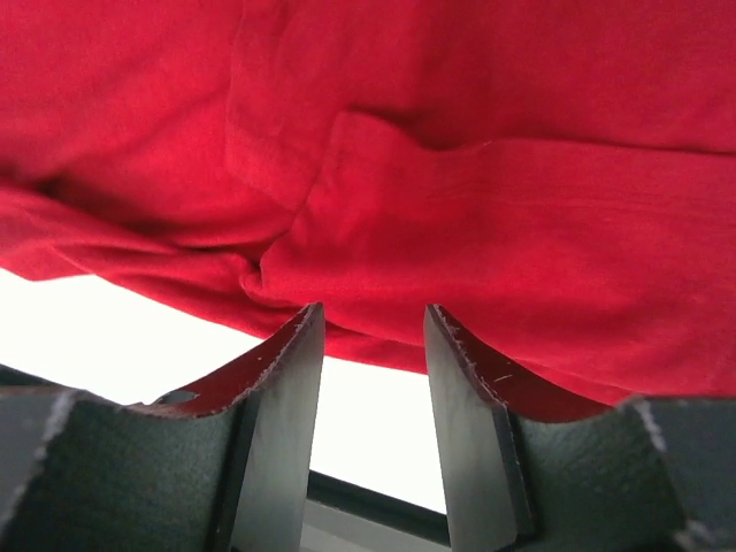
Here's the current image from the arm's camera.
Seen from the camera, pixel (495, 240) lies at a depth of 21.0 cm.
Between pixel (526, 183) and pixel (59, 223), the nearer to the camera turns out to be pixel (526, 183).
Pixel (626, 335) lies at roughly 20.7 cm from the camera.
